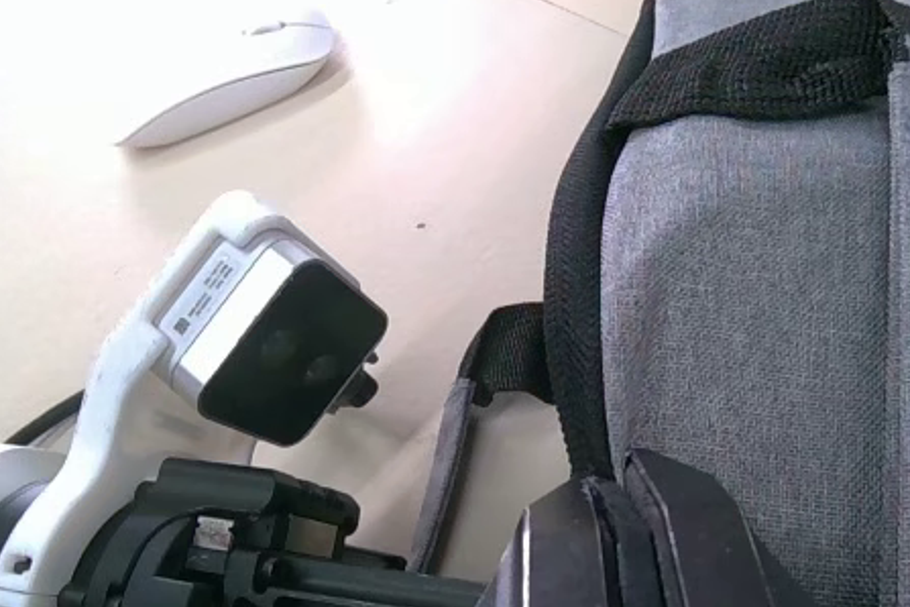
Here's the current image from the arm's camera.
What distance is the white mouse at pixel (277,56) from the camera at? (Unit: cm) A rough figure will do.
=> 35
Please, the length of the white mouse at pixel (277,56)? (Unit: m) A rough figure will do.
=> 0.09
